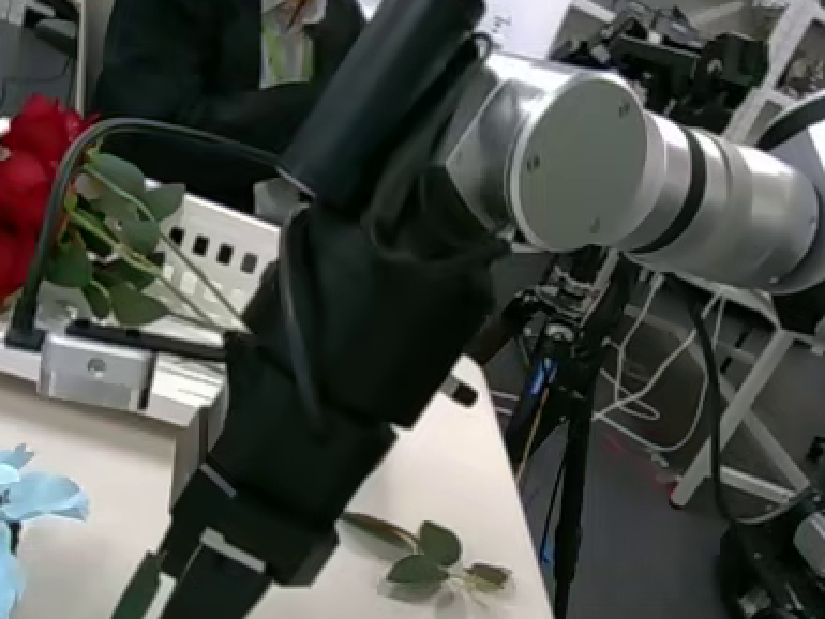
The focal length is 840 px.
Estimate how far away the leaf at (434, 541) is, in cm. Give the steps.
Actual size ≈ 3.7 cm
Endpoints: (418, 533), (460, 555)
Size in the image = sqrt((460 - 418)^2 + (555 - 533)^2) = 47 px
Distance from the camera = focal length * actual size / size in the image = 840 * 3.7 / 47 = 66.1 cm
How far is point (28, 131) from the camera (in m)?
0.698
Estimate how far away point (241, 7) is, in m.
1.090
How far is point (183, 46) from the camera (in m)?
1.076
